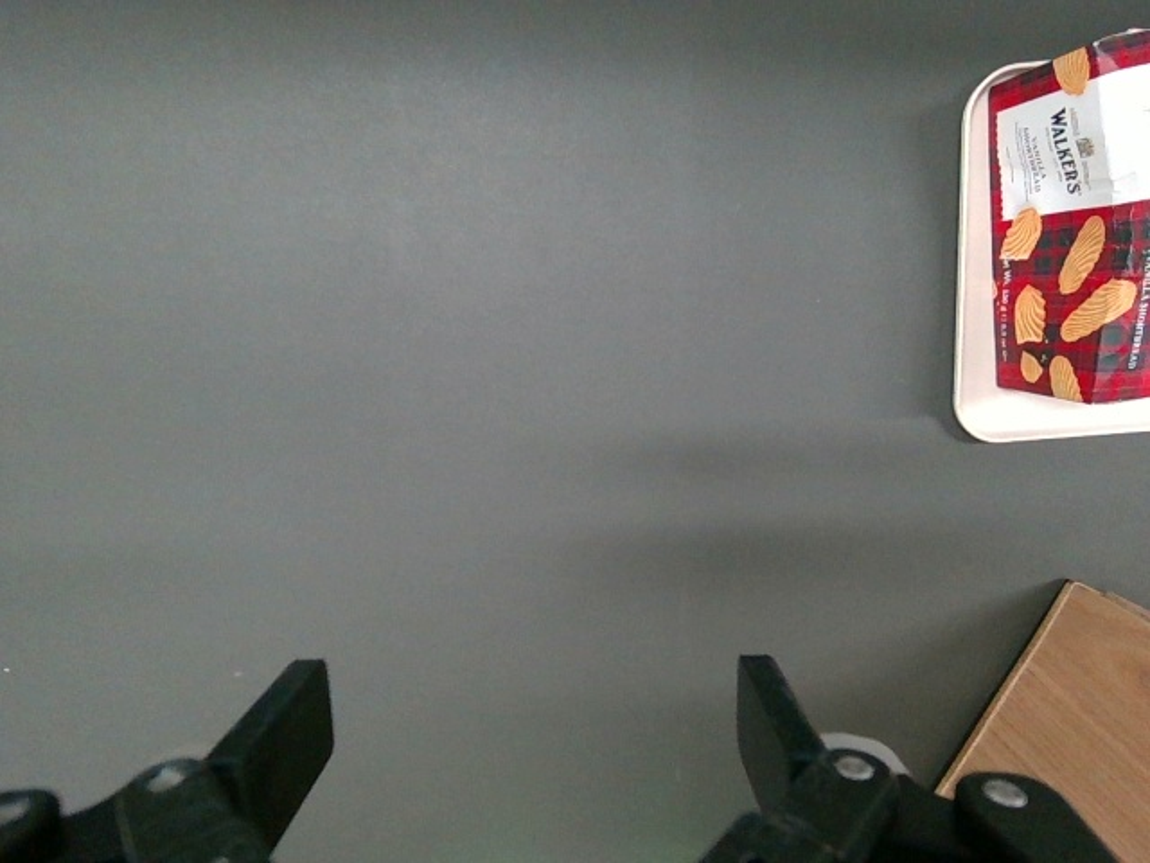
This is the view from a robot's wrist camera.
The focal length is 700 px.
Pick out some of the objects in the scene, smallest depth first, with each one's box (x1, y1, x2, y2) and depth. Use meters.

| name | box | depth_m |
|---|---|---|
| red plaid cookie box | [990, 31, 1150, 403] | 0.423 |
| white tray | [954, 63, 1150, 442] | 0.530 |

